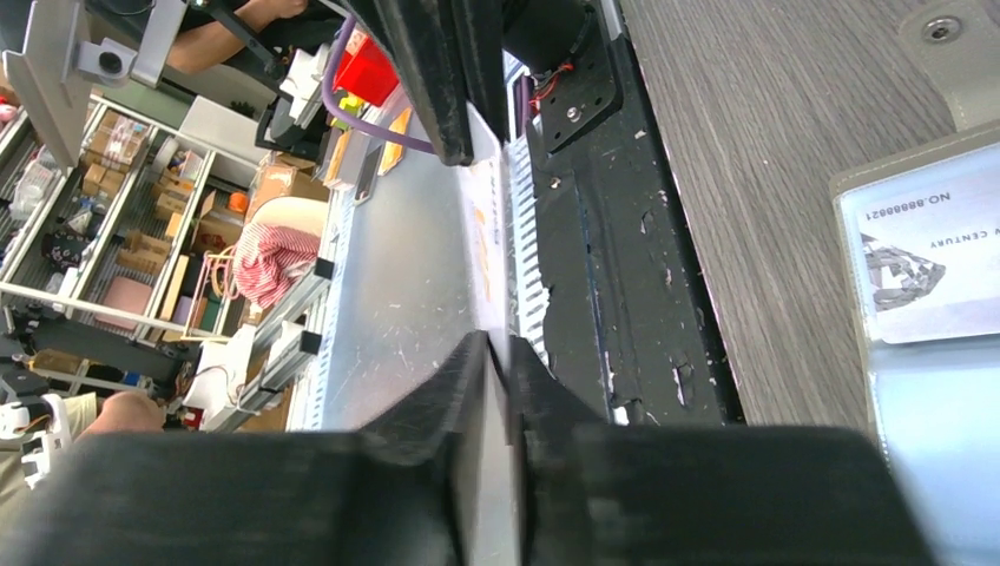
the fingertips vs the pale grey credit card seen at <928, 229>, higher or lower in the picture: lower
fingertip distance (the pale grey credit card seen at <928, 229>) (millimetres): 159
